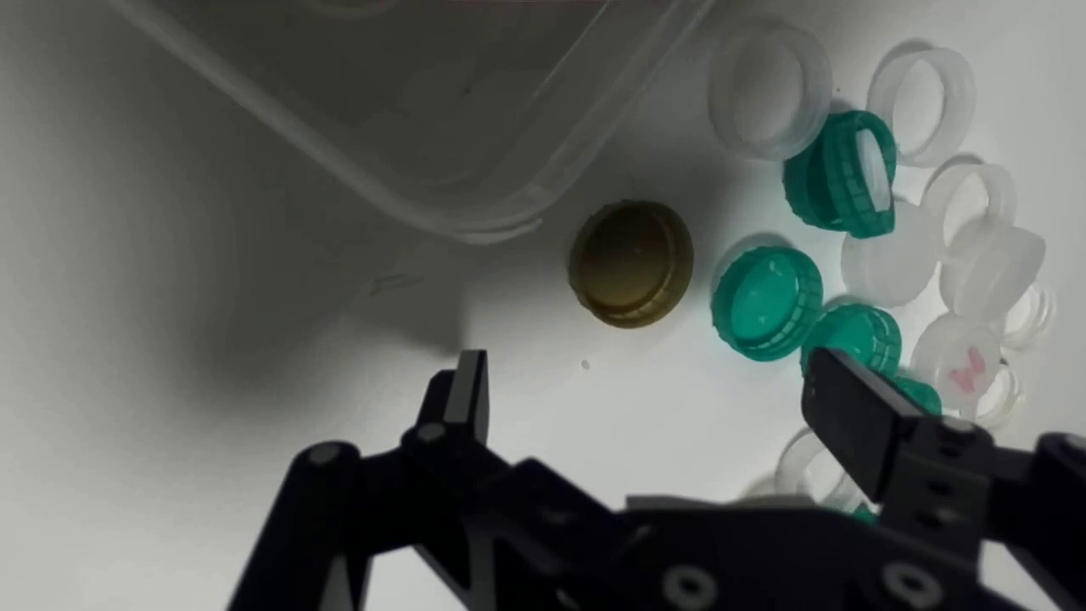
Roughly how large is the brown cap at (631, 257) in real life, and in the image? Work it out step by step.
Real span ≈ 4.0 cm
Endpoints: (631, 201), (631, 327)
Span in pixels = 327 − 201 = 126 px
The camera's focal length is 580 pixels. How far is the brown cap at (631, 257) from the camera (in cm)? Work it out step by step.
Depth = focal length × real span / span in pixels = 580 × 4.0 / 126 = 18.4 cm
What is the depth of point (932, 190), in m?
0.224
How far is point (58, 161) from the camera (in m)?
0.133
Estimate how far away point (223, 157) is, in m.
0.143
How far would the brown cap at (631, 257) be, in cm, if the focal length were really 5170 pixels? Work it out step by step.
Depth = focal length × real span / span in pixels = 5170 × 4.0 / 126 = 164.1 cm
